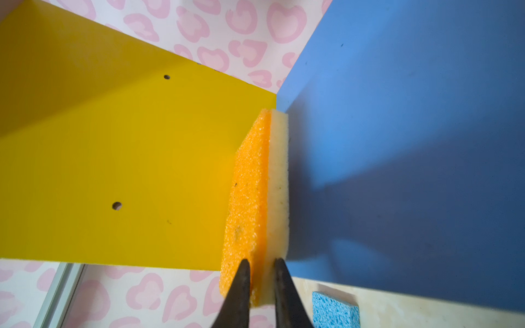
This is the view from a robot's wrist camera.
Input: Which is closer to the gripper's fingertips, the blue sponge at column 336, row 313 or the orange sponge at column 256, row 235?
Output: the orange sponge
